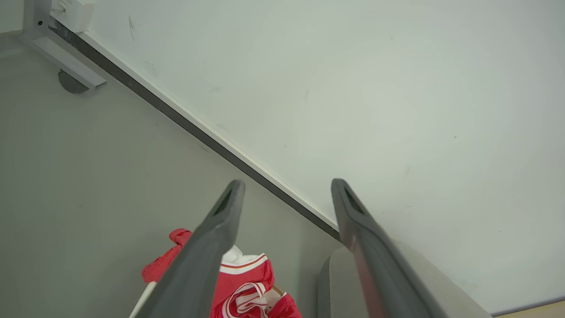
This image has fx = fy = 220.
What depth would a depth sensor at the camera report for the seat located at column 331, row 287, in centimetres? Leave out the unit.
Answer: 63
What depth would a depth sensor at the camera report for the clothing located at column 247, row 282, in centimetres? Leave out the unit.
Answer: 42
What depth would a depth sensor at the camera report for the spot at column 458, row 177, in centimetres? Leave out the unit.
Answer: 71
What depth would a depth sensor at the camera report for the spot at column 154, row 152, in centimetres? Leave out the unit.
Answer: 61
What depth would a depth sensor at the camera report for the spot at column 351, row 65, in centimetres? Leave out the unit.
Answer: 56
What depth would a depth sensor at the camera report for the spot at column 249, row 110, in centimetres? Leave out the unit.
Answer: 67
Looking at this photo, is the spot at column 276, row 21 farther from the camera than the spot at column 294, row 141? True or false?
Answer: False
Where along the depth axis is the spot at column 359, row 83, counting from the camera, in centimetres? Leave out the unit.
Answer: 58
